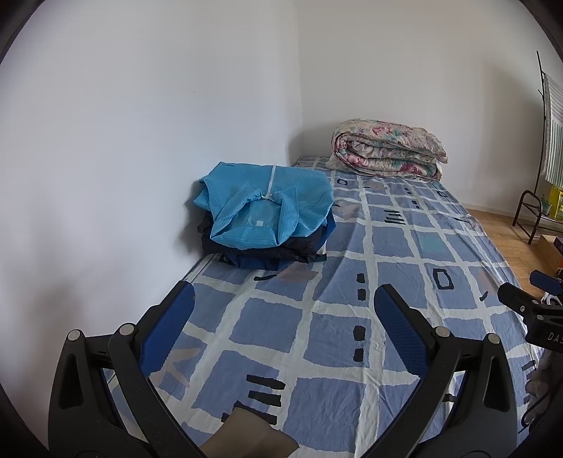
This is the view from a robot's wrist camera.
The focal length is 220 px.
Please determine whether the folded clothes at (267, 215) is closer to the camera than the bed at (352, 338). Yes or no?
=> no
Between the folded clothes at (267, 215) and the bed at (352, 338), how far is it?
=> approximately 12.3 inches
Which has the larger distance to the camera, point (133, 338) or point (308, 128)?
=> point (308, 128)
Camera distance of point (294, 222)?
=> approximately 18.3 inches
Is point (94, 228) or is point (335, 309) the farther one from the camera?
=> point (335, 309)
For this photo, is point (460, 173) or point (435, 180) closer to the camera?
=> point (435, 180)
How far would I have to move to get from point (435, 180) to point (460, 173) in a straight line?
=> approximately 27.4 inches
